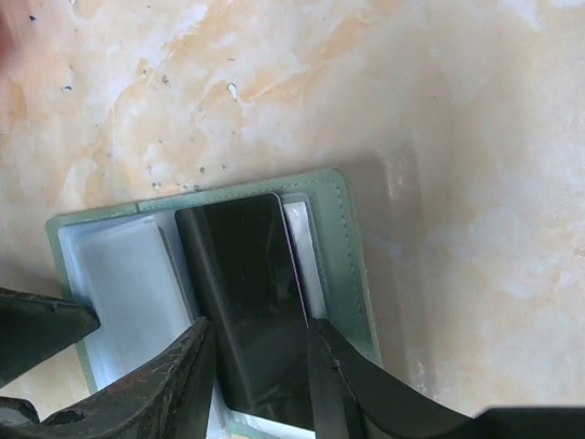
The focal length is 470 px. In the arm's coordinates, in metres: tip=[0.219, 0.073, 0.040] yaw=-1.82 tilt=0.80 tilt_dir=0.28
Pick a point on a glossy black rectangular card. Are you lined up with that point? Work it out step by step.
Glossy black rectangular card: at (244, 270)
Where the gripper would land if lowered straight down: (284, 312)
Offset right in the picture ≈ -0.016 m
Offset up in the picture ≈ 0.014 m
Picture right, in the arm's axes = (cos(yaw), sin(yaw)) = (cos(-1.82), sin(-1.82)) = (-0.247, -0.969)
Picture up, in the arm's axes = (-sin(yaw), cos(yaw)) = (0.969, -0.247)
Move = offset right * picture right + offset up * picture up = -0.016 * (-0.247, -0.969) + 0.014 * (0.969, -0.247) = (0.018, 0.012) m
Goal = tip + move = (0.219, 0.073) + (0.018, 0.012) = (0.237, 0.085) m
Distance to move = sqrt(0.018^2 + 0.012^2) = 0.022 m
Lined up (within 0.02 m)? 0.022 >= 0.02, so no
